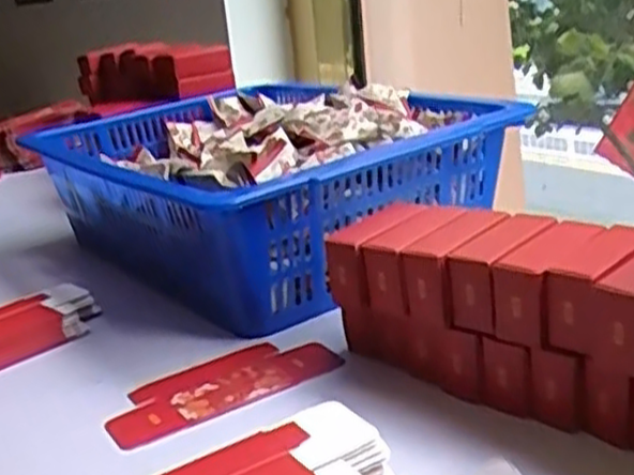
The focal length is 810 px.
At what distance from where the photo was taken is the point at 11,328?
0.649m

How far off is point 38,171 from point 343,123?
0.499 meters

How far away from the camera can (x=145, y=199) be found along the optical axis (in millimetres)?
662

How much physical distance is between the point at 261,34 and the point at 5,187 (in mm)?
989

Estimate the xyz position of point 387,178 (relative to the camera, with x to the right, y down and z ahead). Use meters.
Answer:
(0.059, -0.050, 0.688)

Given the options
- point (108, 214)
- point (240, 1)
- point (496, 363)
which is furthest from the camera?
point (240, 1)

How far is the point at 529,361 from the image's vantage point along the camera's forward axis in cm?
50.4

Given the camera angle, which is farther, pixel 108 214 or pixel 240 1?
pixel 240 1

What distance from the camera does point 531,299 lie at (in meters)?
0.490

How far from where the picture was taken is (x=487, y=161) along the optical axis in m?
0.774

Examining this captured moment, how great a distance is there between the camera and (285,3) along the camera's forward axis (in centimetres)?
189.3

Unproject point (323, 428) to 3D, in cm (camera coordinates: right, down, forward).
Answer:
(0.4, 9.9, 42.0)

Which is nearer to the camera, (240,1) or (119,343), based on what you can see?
(119,343)

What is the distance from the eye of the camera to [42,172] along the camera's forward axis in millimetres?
1024

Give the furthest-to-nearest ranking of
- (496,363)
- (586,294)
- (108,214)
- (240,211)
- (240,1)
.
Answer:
(240,1) > (108,214) > (240,211) > (496,363) > (586,294)

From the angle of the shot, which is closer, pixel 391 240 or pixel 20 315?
pixel 391 240

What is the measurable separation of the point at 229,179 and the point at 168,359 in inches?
6.88

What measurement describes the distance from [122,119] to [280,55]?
1069 mm

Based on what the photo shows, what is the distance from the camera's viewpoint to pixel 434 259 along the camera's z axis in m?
0.524

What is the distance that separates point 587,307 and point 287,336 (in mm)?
242

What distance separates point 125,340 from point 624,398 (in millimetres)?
401

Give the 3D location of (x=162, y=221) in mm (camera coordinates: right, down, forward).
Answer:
(-128, -13, 666)

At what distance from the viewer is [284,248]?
0.630m
